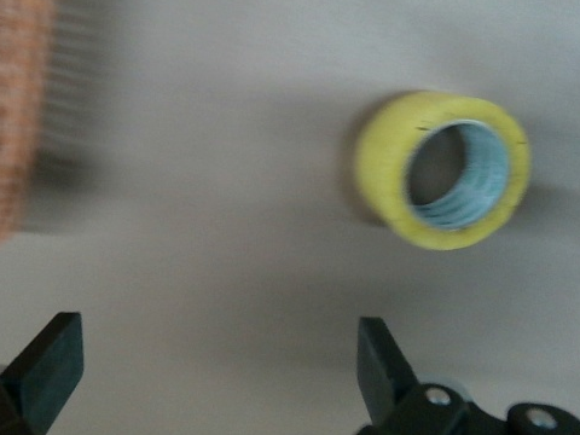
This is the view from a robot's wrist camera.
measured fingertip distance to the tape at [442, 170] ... 10.2 in
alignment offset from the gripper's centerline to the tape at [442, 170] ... 6.3 in to the right, 1.6 in up
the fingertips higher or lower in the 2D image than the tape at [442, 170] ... lower
